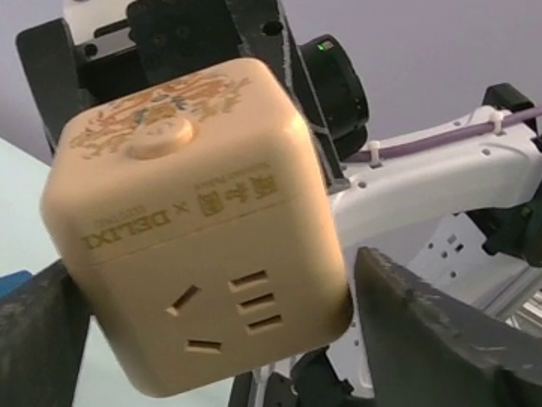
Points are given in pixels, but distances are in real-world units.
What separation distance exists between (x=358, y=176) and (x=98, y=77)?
193 mm

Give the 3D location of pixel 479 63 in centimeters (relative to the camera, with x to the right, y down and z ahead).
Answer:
(26.0, -17.5, 75.1)

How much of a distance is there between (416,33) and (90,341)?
0.535 metres

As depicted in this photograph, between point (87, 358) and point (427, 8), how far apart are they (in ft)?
1.863

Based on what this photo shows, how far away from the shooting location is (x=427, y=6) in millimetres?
725

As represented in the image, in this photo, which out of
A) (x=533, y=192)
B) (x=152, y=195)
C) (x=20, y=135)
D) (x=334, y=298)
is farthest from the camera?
(x=20, y=135)

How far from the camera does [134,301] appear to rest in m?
0.122

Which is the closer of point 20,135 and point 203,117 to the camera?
point 203,117

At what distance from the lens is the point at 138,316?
0.406 ft

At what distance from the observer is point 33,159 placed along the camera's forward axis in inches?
32.46

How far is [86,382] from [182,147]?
538 mm

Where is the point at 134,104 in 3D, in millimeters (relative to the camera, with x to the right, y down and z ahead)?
(-32, -23, 135)

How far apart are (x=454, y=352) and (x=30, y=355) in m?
0.071

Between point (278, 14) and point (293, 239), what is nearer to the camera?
point (293, 239)

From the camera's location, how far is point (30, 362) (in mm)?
102

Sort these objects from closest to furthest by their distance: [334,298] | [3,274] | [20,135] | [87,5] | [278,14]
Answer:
1. [334,298]
2. [278,14]
3. [87,5]
4. [3,274]
5. [20,135]

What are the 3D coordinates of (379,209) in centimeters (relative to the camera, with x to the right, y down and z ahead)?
(7.0, 0.4, 38.8)

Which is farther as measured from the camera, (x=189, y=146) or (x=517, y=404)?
(x=189, y=146)

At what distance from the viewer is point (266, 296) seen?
0.421 ft

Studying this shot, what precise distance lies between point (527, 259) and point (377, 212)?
0.528 ft

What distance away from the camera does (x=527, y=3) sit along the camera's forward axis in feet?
2.332

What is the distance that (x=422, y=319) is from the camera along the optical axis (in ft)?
0.332

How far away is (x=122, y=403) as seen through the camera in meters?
0.590
